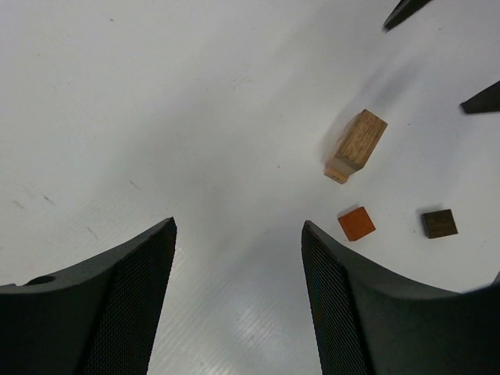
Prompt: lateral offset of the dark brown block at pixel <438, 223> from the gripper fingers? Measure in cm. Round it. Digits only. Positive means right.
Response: 22

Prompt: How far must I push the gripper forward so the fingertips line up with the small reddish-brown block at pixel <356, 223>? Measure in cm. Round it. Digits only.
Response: 11

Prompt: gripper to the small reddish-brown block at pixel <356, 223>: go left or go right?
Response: right

